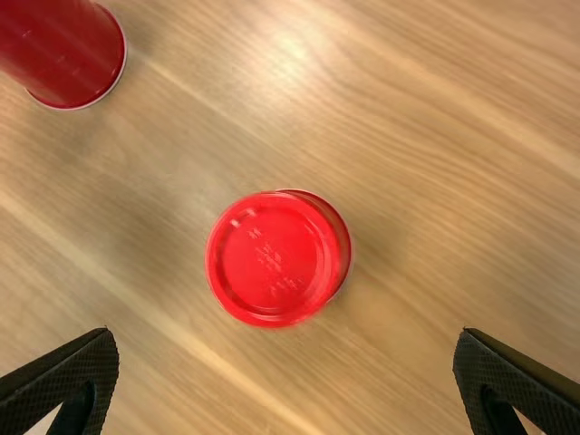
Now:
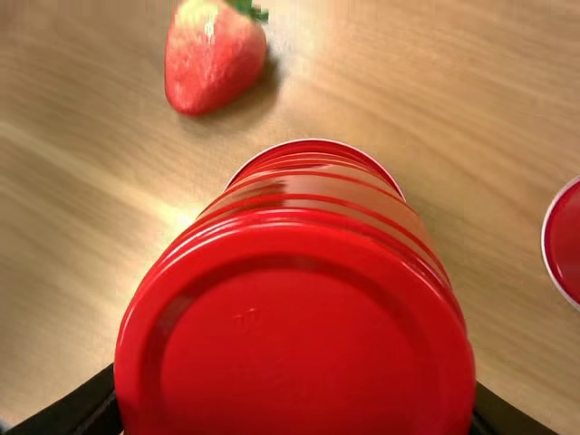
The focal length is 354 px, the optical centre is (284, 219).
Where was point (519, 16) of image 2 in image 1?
[553, 242]
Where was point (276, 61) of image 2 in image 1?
hidden
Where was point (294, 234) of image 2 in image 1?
moved
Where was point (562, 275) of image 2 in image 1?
out of view
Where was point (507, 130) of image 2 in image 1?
[524, 343]
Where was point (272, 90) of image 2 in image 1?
hidden
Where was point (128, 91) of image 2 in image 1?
[189, 239]
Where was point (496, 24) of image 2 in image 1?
[532, 245]
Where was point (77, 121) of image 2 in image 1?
[138, 258]
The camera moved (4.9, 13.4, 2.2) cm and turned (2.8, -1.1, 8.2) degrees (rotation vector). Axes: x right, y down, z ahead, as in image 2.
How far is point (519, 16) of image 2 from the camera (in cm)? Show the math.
Same point in image 1: (553, 242)
Lens distortion: small
Corrected for the turn = (553, 242) rotated by (-2.8, 1.1, -8.2) degrees = (566, 220)
Shift in y = 220 - 16 = 204 px
Pixels from centre = 220 - 219 = 1 px
Depth = (focal length * move down - pixels from centre * move ahead) / shift = (354 * 13.4 - 1 * 2.2) / 204 = (4743.6 - 2.2) / 204 = 4741.4 / 204 = 23.2 cm
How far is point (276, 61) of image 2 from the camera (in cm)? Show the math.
Same point in image 1: hidden, so can't triangulate
Depth: about 24.5 cm
